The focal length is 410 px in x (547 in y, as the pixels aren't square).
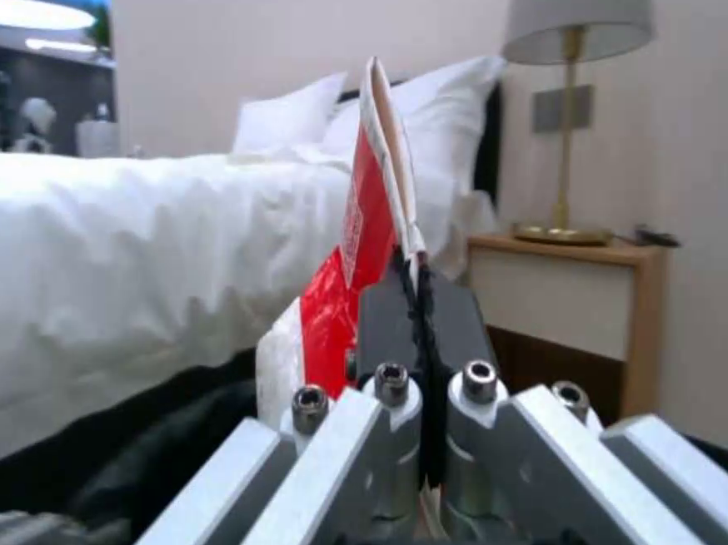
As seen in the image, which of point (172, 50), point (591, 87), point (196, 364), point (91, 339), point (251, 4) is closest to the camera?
point (91, 339)

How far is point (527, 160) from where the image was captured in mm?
1306

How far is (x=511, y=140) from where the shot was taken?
1339 millimetres

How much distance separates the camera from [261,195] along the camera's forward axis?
688 mm

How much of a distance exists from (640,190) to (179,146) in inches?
109.89

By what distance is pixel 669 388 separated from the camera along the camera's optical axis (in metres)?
1.07

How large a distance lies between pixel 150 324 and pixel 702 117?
1274 millimetres

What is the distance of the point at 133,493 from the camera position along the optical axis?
25.7cm

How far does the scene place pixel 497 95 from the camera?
1.35 m

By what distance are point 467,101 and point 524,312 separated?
0.59 metres

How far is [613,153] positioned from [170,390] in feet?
3.95

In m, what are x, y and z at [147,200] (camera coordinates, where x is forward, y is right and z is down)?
(0.545, -0.289, -0.072)

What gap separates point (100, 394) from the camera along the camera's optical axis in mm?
505

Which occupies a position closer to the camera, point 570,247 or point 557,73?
point 570,247

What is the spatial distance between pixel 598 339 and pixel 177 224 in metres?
0.81

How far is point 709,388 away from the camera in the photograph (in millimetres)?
1009

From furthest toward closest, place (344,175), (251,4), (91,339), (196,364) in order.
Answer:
(251,4) → (344,175) → (196,364) → (91,339)

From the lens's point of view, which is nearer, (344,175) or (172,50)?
(344,175)

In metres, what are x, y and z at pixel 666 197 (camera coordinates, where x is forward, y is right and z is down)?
(1.057, 0.810, -0.150)

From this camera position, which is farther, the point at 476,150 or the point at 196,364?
the point at 476,150

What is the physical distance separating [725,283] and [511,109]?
0.69m

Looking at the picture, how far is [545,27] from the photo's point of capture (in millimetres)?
870

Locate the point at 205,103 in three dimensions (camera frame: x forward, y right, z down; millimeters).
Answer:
(2739, -1067, -854)
